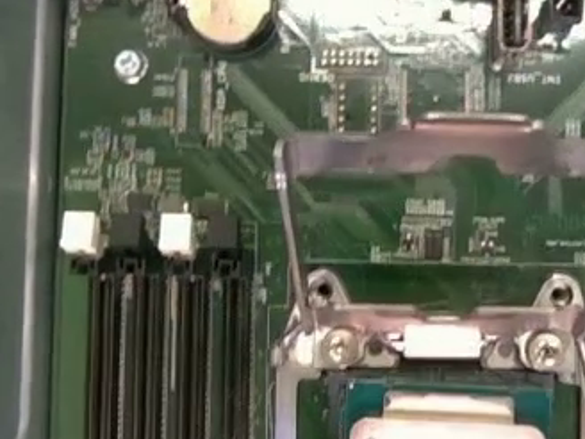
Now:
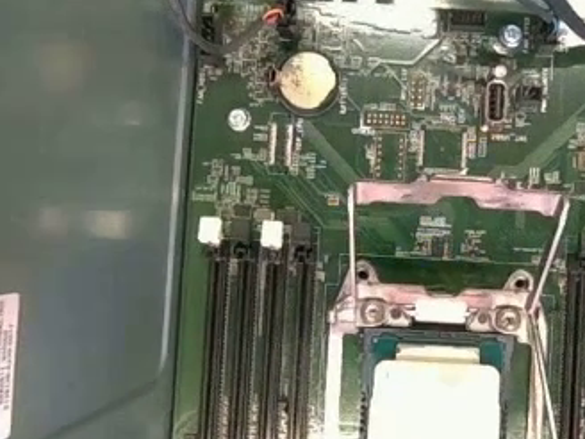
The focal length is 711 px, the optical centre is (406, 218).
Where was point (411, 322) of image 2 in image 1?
[398, 359]
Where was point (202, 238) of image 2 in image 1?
[68, 244]
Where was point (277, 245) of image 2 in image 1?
[185, 250]
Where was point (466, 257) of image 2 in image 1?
[477, 259]
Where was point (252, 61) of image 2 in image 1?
out of view
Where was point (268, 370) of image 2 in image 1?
out of view
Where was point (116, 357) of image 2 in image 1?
out of view
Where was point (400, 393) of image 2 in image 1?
out of view
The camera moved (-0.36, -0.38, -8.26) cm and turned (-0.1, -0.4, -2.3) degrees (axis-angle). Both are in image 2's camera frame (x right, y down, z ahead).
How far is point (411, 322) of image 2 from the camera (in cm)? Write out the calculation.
Match in image 1: (398, 359)
Lens distortion: small
With the camera's turn undone = (398, 359) rotated by (0.1, 0.4, 2.3) degrees = (397, 357)
Disparity in y = 357 - 322 = 35 px
Pixels from centre = 357 - 218 = 139 px
Depth = (focal length · move down - pixels from centre · move ahead) / disparity = (711 · (-0.38) - 139 · (-8.26)) / 35 = (-270.18 - (-1148.14)) / 35 = 877.96 / 35 = 25.1 cm
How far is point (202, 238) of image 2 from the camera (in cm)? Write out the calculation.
Match in image 1: (68, 244)
Lens distortion: small
With the camera's turn undone = (68, 244) rotated by (0.1, 0.4, 2.3) degrees = (73, 229)
Disparity in x = 73 - 202 = -129 px
Pixels from centre = 73 - 406 = -333 px
Depth = (focal length · move right - pixels from centre · move ahead) / disparity = (711 · (-0.36) - (-333) · (-8.26)) / (-129) = (-255.96 - 2750.58) / (-129) = -3006.54 / (-129) = 23.3 cm
